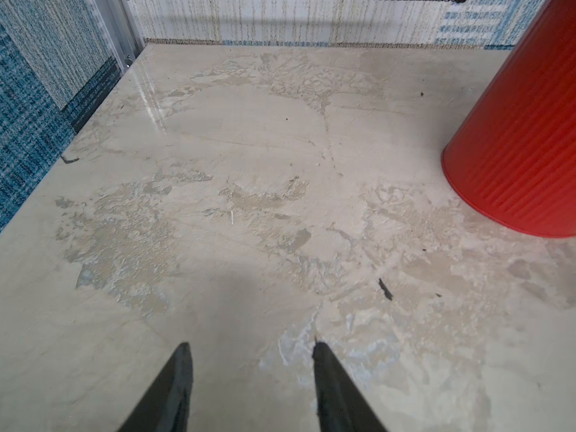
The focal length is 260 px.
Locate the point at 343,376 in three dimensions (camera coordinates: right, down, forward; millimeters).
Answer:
(15, 43, 79)

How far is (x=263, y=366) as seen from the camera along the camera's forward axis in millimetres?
146

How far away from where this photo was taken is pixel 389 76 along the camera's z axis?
1.012 feet

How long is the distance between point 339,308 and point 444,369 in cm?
5.8

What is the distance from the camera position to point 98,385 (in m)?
0.134

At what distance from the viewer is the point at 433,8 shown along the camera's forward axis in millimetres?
341

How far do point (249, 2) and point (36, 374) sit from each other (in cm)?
40.9

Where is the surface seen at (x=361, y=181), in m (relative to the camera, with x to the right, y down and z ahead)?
(0.058, -0.026, 0.222)

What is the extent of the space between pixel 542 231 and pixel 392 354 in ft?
0.446

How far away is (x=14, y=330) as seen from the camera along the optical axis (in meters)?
0.144

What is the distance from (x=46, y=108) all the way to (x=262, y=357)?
13.65 inches

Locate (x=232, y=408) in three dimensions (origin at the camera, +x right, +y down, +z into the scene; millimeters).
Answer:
(-30, 93, 135)

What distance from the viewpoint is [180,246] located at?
0.598 ft

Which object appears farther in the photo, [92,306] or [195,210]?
[195,210]

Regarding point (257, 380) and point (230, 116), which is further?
point (230, 116)

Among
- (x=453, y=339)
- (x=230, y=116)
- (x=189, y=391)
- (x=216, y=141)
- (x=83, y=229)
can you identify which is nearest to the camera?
(x=189, y=391)

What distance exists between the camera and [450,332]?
0.164 m

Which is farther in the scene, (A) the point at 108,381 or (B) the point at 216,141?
(B) the point at 216,141

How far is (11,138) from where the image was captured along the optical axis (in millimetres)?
232

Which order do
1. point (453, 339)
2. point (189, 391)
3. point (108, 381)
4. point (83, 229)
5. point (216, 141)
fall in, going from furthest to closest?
point (216, 141) > point (83, 229) > point (453, 339) > point (108, 381) > point (189, 391)

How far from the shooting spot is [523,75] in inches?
6.44

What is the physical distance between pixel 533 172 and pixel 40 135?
0.439 meters

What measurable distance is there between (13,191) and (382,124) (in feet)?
1.245
